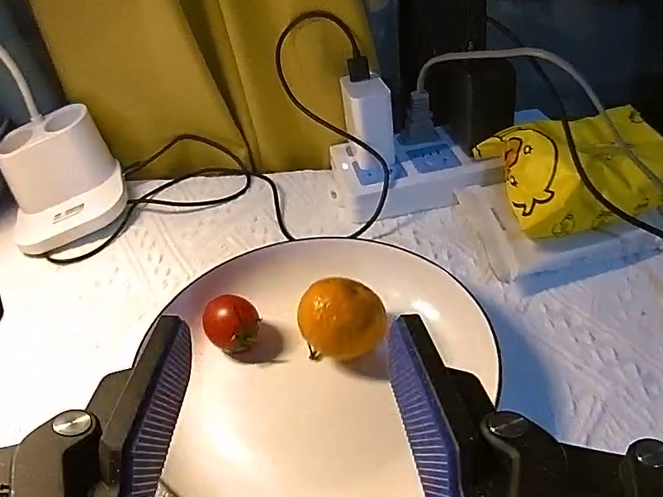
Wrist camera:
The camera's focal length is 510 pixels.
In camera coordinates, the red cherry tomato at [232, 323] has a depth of 0.255 m.
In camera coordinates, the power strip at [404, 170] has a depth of 0.352 m.
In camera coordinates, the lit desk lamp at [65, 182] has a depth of 0.391 m.
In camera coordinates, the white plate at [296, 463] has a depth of 0.208 m.
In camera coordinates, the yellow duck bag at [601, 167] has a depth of 0.258 m.
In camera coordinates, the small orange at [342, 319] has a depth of 0.233 m.
